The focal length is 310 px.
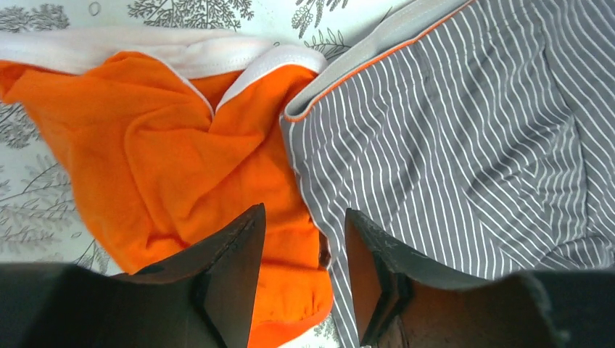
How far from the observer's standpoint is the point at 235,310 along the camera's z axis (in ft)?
0.284

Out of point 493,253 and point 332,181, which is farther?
point 493,253

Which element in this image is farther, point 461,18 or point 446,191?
point 446,191

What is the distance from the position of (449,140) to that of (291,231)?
12.4 centimetres

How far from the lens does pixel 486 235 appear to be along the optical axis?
9.46 inches

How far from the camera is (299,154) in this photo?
0.562ft

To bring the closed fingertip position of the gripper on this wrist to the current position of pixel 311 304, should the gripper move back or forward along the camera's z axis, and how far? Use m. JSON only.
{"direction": "forward", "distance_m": 0.030}

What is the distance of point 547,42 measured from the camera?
20.4 cm

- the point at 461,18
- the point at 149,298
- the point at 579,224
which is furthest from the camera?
the point at 579,224

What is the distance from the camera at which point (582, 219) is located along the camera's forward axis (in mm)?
256

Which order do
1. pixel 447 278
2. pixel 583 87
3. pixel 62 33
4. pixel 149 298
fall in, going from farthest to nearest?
pixel 583 87 > pixel 62 33 > pixel 447 278 > pixel 149 298

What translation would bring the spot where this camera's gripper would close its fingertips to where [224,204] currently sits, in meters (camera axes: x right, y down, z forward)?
(-0.044, -0.004, 0.020)

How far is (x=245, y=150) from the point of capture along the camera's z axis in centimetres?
15.8

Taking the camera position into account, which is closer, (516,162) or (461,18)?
(461,18)

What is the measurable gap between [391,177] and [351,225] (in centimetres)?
9.8

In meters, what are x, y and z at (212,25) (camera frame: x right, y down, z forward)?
(-0.051, -0.080, 0.164)

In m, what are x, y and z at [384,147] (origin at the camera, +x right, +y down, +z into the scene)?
(0.049, -0.019, 0.203)

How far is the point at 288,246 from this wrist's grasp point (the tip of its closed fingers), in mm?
36

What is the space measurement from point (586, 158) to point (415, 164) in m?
0.145

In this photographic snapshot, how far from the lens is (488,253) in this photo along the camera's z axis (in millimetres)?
246

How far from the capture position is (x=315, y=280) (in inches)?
7.02

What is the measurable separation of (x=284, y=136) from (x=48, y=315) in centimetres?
13.6

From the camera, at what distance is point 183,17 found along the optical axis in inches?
6.31

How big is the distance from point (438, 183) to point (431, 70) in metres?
0.077

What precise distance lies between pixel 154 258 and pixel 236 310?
11.3cm

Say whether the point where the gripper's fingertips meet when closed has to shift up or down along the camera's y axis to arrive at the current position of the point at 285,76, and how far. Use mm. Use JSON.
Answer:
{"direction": "up", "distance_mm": 68}

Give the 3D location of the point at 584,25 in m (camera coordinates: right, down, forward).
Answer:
(0.183, -0.101, 0.206)
